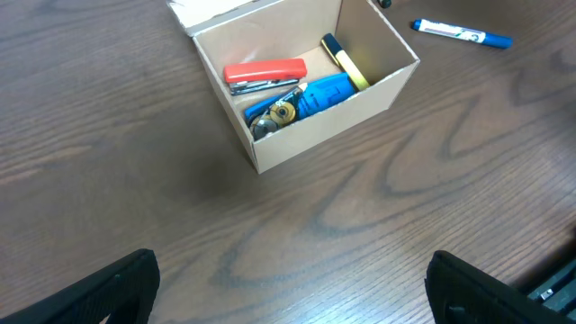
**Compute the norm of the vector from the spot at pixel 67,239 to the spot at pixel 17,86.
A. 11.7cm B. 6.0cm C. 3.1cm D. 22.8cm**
D

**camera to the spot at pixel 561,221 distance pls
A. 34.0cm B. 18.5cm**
A

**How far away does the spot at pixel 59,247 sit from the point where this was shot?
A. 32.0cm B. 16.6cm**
A

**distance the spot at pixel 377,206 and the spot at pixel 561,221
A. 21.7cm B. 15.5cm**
A

